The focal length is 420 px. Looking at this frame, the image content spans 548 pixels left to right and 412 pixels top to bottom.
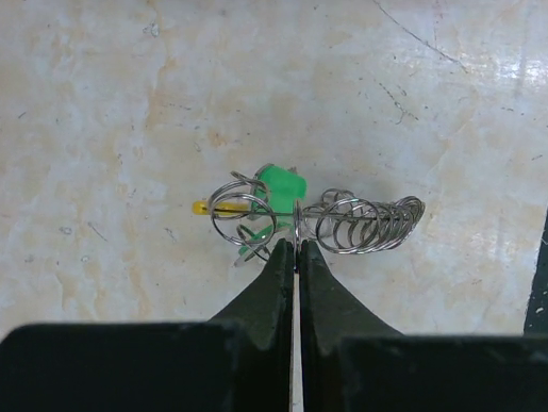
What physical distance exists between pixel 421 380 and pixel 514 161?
244mm

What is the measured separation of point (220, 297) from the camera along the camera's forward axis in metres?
0.280

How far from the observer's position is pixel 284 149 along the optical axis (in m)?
0.266

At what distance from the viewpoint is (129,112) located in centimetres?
29.0

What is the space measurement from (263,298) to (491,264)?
0.643ft

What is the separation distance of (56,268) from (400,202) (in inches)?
9.68

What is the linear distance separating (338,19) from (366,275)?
160mm

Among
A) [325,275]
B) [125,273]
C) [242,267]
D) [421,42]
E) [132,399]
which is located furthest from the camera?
[125,273]

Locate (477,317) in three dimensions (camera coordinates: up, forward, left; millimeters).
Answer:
(-67, 243, -122)

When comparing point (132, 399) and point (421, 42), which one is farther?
point (421, 42)

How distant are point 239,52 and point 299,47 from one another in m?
0.039

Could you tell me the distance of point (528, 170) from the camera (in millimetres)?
232

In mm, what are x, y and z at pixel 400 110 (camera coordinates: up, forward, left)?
(58, 248, -77)

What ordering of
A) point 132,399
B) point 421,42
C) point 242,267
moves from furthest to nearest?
point 242,267 → point 421,42 → point 132,399

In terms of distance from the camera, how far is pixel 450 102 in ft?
0.791

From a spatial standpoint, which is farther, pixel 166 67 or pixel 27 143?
pixel 27 143

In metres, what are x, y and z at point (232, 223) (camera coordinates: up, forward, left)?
(-0.011, 0.277, 0.027)

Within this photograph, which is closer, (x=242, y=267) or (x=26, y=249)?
(x=242, y=267)

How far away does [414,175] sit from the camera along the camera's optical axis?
24.8 centimetres

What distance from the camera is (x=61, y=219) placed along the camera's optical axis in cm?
30.6

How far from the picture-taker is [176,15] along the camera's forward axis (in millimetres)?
280

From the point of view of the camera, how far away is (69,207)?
11.98 inches

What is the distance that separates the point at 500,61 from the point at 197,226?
214 mm
